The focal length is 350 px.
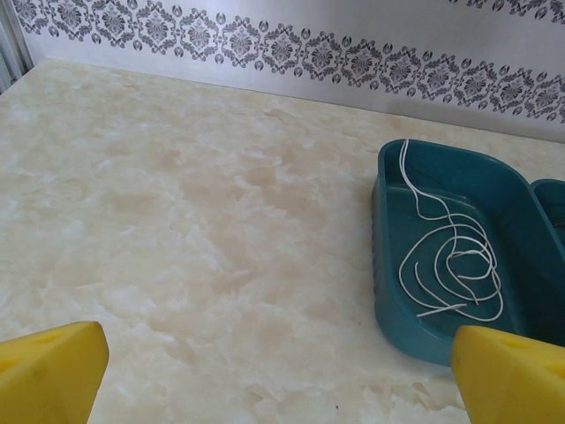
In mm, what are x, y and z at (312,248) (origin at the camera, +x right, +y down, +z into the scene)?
(37, 34, 354)

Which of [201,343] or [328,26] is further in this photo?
[328,26]

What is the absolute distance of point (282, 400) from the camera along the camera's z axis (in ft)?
0.834

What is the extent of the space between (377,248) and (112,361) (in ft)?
0.776

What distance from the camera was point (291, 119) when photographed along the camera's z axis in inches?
20.05

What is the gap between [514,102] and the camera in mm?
542

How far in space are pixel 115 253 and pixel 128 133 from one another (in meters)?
0.185

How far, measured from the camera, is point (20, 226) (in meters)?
0.320

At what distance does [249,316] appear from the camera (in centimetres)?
29.5

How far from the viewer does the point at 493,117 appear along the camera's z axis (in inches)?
22.03

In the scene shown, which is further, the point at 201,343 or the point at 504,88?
the point at 504,88

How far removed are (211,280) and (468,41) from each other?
1.565ft

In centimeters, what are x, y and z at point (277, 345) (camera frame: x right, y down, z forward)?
(0.1, 10.6, 28.2)

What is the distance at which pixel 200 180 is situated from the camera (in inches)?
15.59

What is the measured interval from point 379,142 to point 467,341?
448 mm

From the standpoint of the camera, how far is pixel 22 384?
6.5 centimetres

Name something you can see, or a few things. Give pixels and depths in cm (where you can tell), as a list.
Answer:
- pale bench [177, 222]: 35.2 cm
- loose white cables [455, 266]
